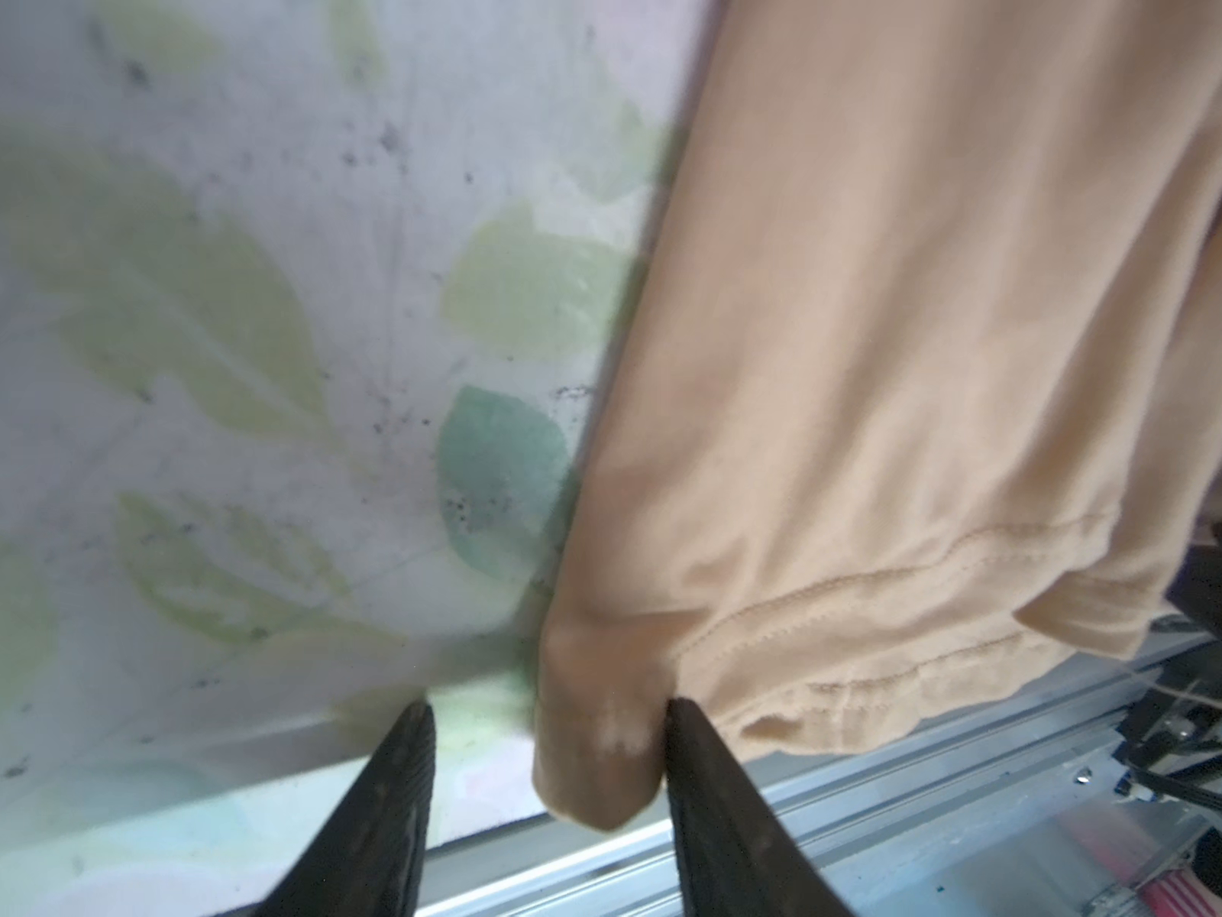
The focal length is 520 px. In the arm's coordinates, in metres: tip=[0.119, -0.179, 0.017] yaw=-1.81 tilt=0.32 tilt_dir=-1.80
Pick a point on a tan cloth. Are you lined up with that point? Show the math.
Tan cloth: pixel (911, 358)
Where the gripper would land: (550, 740)
Gap right in the picture ≈ 0.062 m
Gap up in the picture ≈ 0.061 m
Picture right, in the arm's axes = (cos(yaw), sin(yaw)) = (cos(-1.81), sin(-1.81)) = (-0.237, -0.972)
Picture up, in the arm's axes = (-sin(yaw), cos(yaw)) = (0.972, -0.237)
Move = gap right · picture right + gap up · picture up = 0.062 · (-0.237, -0.972) + 0.061 · (0.972, -0.237) = (0.045, -0.075) m
New position = tip + move = (0.119, -0.179) + (0.045, -0.075) = (0.164, -0.254) m
Length of the move = √(0.045² + (-0.075)²) = 0.087 m
Lined up (within 0.02 m)? 0.087 ≥ 0.02, so no
